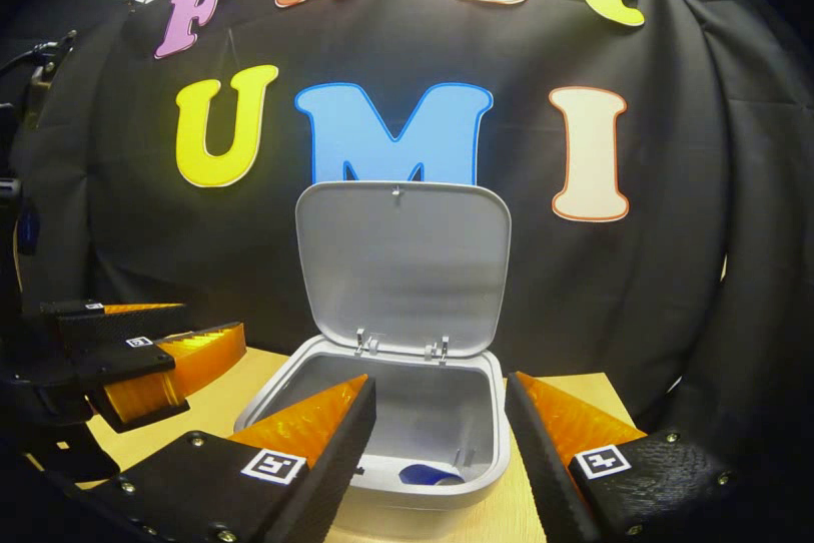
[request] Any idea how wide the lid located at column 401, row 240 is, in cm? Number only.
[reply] 18.2
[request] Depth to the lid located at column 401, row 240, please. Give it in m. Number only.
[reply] 0.263
